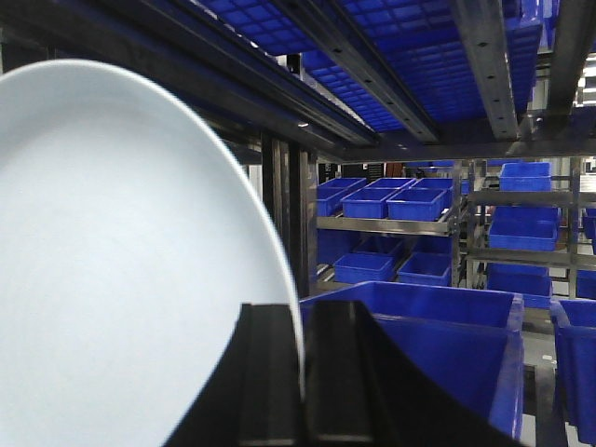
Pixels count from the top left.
Question: Quick one: how much further out is pixel (95, 302) than pixel (318, 396) in cm?
Answer: Approximately 9.0 cm.

Question: What is the distance between the camera and pixel (432, 128) in cm?
Answer: About 90.3 cm.

Question: What is the distance between the camera and pixel (111, 264) in cm?
Answer: About 17.2 cm from the camera.

